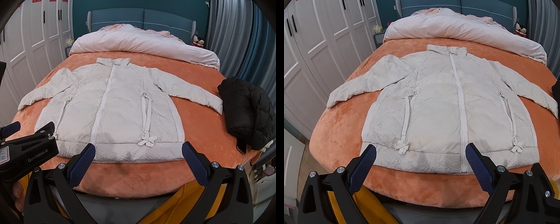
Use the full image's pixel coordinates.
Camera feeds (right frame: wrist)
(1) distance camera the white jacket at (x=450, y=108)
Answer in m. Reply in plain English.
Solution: In camera coordinates, the white jacket at (x=450, y=108) has a depth of 0.311 m.
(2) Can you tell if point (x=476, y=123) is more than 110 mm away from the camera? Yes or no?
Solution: yes
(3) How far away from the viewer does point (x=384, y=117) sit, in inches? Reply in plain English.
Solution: The depth of point (x=384, y=117) is 12.6 in.
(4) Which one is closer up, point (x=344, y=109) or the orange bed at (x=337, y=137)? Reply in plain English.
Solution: Of point (x=344, y=109) and the orange bed at (x=337, y=137), nearest the camera position is the orange bed at (x=337, y=137).
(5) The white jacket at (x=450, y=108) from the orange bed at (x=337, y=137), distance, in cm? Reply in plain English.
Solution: The vector from the white jacket at (x=450, y=108) to the orange bed at (x=337, y=137) has a length of 38.9 cm.
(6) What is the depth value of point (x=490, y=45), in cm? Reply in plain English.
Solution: The camera sees point (x=490, y=45) at a depth of 72.5 cm.
